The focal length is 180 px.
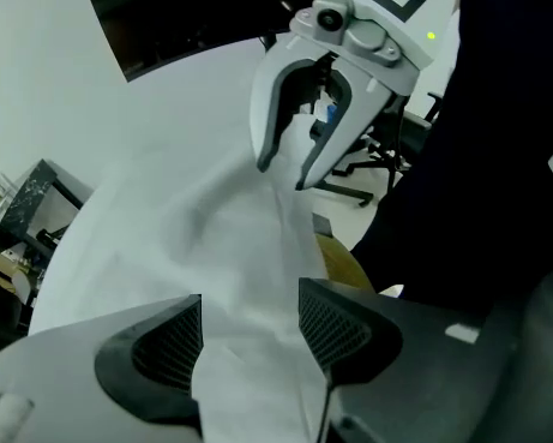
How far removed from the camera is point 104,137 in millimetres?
643

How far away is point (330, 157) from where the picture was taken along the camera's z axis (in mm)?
124

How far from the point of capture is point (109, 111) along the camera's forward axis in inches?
22.12

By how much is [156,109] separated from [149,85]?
5.12 inches

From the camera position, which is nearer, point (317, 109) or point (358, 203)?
point (317, 109)

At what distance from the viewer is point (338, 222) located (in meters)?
1.18

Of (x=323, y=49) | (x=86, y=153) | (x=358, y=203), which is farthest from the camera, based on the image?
(x=358, y=203)

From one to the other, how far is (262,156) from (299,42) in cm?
9.6

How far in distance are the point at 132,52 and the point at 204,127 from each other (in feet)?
2.16

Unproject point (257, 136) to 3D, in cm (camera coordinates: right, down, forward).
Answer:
(-1.4, -6.6, 13.1)

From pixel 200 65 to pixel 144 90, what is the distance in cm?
30.4

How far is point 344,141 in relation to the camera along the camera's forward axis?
11.8 cm

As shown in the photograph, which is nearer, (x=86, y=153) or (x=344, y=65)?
(x=344, y=65)

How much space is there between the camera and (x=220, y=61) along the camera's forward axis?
63.5 cm

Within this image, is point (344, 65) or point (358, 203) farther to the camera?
point (358, 203)

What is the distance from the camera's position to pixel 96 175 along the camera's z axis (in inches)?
30.37

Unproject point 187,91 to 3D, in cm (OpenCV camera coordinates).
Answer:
(-42.6, -63.9, 68.5)

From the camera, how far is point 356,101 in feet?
0.35

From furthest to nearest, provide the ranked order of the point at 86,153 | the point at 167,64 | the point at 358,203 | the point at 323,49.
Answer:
the point at 358,203 → the point at 86,153 → the point at 167,64 → the point at 323,49

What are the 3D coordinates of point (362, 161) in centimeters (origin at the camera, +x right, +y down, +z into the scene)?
(74.3, -48.7, 143.6)

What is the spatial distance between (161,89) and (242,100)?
43.5 centimetres

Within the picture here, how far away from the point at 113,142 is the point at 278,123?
43.49 inches

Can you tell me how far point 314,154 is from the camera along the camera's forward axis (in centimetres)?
12.5
